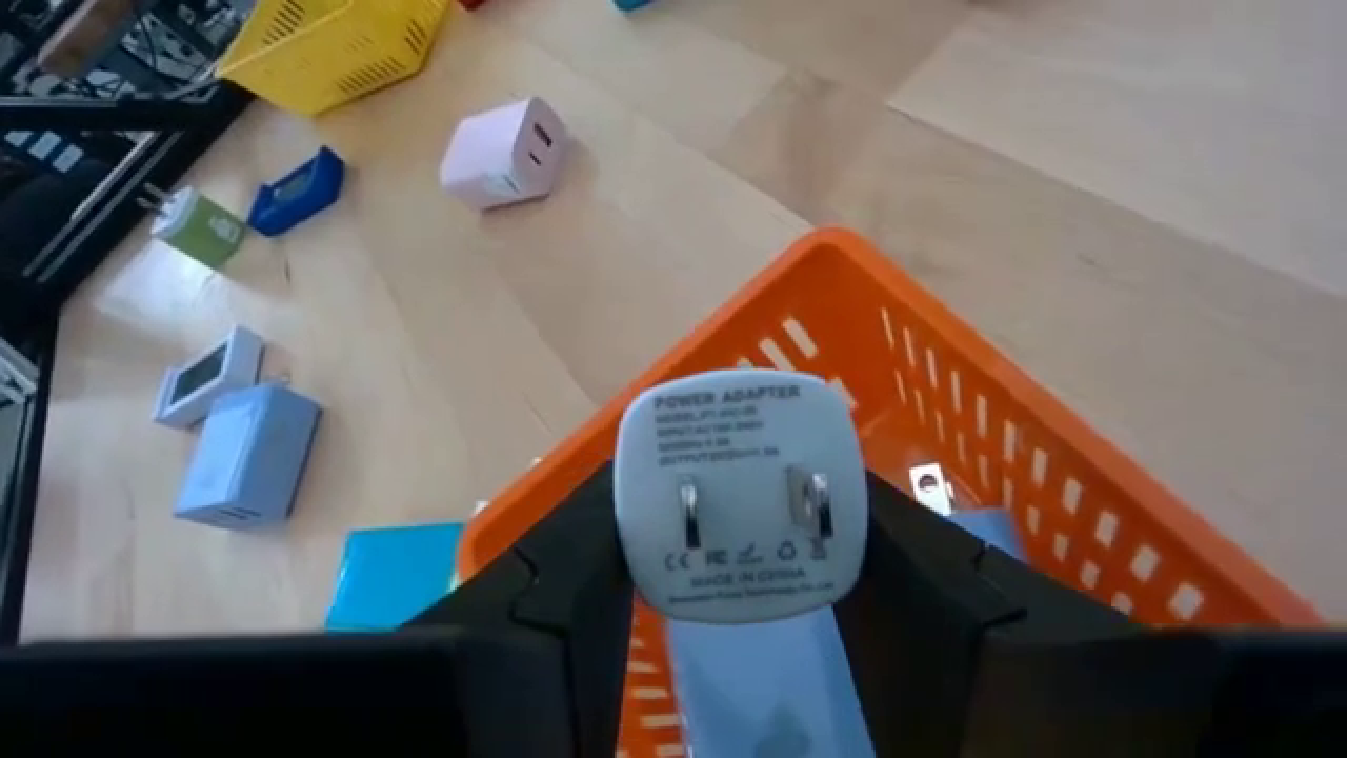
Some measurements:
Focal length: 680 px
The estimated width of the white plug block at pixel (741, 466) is 30 mm.
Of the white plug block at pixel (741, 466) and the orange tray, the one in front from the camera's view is the white plug block.
